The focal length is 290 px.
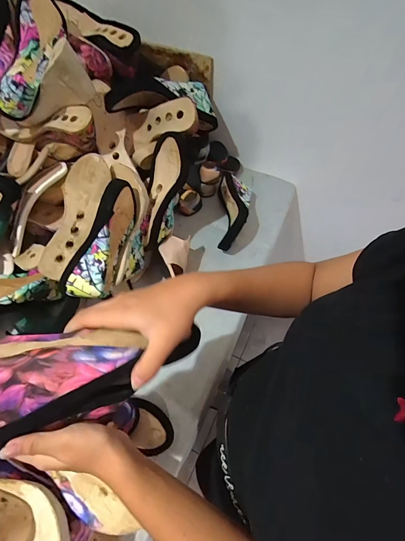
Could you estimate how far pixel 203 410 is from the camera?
53.6cm

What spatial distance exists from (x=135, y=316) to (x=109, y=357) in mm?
43

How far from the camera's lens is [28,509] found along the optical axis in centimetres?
35.5

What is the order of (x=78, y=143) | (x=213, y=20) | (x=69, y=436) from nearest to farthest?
(x=69, y=436) → (x=213, y=20) → (x=78, y=143)

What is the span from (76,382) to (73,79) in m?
0.496

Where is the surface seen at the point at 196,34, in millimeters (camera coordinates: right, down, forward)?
(-12, -463, 577)

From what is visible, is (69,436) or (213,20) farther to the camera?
(213,20)

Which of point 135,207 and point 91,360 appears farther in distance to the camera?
point 135,207

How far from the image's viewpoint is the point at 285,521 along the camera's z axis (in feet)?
0.953

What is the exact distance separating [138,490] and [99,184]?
48.9 centimetres

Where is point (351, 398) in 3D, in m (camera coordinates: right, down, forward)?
(0.169, 0.145, 0.333)

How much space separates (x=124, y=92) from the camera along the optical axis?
68.9 cm

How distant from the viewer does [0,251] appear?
0.639 meters

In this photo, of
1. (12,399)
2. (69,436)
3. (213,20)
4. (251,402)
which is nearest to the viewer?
(12,399)

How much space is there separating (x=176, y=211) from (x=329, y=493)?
609mm

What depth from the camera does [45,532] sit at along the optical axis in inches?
13.53

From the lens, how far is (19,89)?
1.639 ft

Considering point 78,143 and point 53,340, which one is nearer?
point 53,340

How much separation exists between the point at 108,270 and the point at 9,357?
276 millimetres

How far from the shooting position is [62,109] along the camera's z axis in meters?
0.571

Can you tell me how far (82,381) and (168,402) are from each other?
0.304 m

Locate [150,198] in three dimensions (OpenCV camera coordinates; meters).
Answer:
(-0.103, -0.144, 0.587)

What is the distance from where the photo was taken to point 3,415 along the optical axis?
0.251m
